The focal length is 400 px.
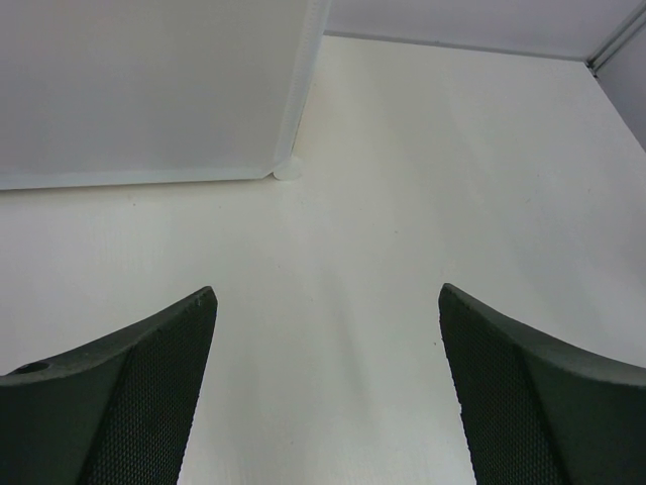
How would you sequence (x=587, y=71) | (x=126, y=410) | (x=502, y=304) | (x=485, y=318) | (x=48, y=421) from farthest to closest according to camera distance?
(x=587, y=71) → (x=502, y=304) → (x=485, y=318) → (x=126, y=410) → (x=48, y=421)

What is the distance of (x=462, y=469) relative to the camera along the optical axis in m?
0.374

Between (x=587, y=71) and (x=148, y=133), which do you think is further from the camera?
(x=587, y=71)

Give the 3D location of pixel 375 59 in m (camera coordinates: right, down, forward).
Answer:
(0.075, -0.291, 0.619)

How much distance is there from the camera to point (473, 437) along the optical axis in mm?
114

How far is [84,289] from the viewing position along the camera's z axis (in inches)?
13.99

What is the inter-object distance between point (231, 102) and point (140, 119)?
3.12 inches

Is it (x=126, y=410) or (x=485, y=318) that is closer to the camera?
(x=126, y=410)

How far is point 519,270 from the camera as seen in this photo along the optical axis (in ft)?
1.650

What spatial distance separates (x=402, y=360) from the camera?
40.7 cm

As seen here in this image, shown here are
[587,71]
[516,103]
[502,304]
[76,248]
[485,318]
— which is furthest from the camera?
[587,71]

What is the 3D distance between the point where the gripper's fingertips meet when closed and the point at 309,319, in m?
0.258

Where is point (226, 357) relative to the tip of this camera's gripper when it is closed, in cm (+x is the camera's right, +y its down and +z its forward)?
(-9.2, 8.5, 21.3)

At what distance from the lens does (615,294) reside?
0.529 metres

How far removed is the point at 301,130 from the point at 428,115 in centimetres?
20.7

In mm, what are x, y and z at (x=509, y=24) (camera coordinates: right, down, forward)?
(334, -406, 724)

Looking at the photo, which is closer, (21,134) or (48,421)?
(48,421)

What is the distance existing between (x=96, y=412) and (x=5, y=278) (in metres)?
0.360

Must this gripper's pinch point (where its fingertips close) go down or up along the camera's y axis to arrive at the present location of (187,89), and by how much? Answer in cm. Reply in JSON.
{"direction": "up", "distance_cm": 14.6}

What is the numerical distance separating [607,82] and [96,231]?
1.010 metres

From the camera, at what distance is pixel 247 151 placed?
0.407 meters

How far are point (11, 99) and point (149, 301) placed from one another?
191 mm

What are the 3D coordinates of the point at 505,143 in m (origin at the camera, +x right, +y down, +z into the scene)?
(0.274, -0.155, 0.610)

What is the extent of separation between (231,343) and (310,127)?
0.962ft

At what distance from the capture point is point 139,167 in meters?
0.390

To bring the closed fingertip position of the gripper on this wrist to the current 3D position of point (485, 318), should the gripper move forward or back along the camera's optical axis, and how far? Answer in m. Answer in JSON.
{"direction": "back", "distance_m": 0.042}

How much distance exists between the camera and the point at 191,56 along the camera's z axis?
0.300 meters
